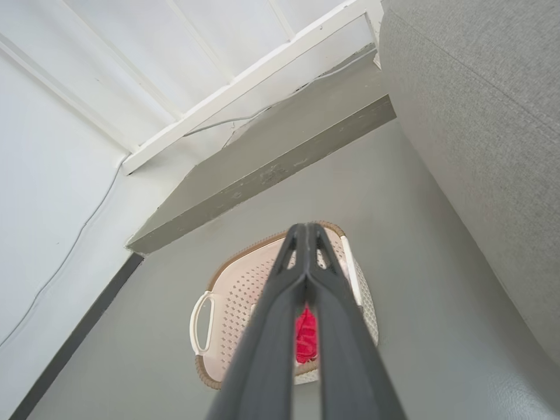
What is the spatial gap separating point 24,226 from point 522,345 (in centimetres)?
113.3

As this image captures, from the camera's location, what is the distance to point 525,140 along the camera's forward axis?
18.4 cm

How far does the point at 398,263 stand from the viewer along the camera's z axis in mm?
492

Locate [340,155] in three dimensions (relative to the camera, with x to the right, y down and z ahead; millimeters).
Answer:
(164, -146, 754)

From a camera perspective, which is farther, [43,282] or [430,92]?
[43,282]

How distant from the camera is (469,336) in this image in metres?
0.373

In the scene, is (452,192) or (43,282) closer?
(452,192)

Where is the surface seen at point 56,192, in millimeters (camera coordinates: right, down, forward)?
(-644, -50, 843)

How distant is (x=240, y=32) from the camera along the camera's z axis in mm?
892

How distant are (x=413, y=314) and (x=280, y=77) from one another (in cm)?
86.0

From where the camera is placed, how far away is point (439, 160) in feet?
1.089

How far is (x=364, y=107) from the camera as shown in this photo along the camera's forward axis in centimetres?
70.2

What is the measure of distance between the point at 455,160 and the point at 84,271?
42.24 inches

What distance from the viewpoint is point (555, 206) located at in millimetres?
166

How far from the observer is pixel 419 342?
1.329ft

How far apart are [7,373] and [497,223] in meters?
1.289

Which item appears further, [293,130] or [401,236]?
[293,130]
